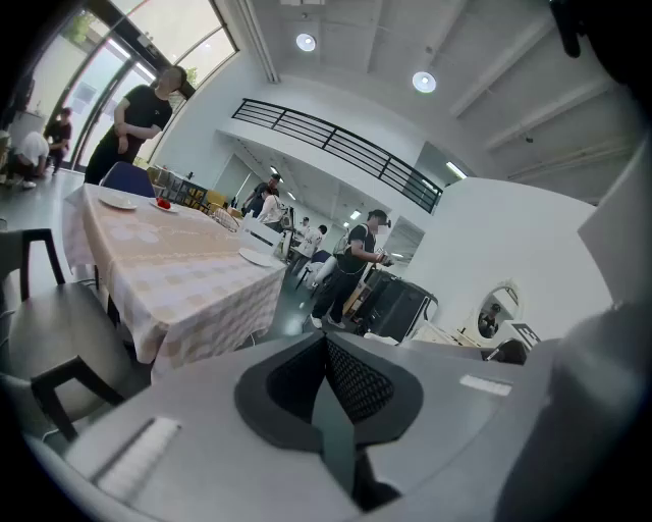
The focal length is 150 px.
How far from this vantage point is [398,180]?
10.534 ft

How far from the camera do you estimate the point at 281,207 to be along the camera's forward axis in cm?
205.0

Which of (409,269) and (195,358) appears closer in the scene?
(195,358)

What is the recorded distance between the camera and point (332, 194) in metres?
4.36

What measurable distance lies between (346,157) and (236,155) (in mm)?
3433

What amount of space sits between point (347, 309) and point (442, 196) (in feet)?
11.49

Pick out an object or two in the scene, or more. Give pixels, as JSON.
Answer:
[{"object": "small plate", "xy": [172, 209]}]

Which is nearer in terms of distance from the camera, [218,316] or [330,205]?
[218,316]

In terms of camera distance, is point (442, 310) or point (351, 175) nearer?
point (442, 310)

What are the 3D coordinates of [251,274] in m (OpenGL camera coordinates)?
(-0.239, -0.051, -0.464)

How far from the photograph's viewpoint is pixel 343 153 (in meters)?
3.16

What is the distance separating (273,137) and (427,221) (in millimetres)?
4153

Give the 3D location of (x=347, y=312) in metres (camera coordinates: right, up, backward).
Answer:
(0.368, -0.885, -2.440)

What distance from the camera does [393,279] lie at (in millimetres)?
2073

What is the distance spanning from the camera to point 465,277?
1.63m

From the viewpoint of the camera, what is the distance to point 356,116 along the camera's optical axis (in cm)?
299.5

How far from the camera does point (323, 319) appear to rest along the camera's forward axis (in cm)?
197.7

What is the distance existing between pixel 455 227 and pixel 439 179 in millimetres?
1893
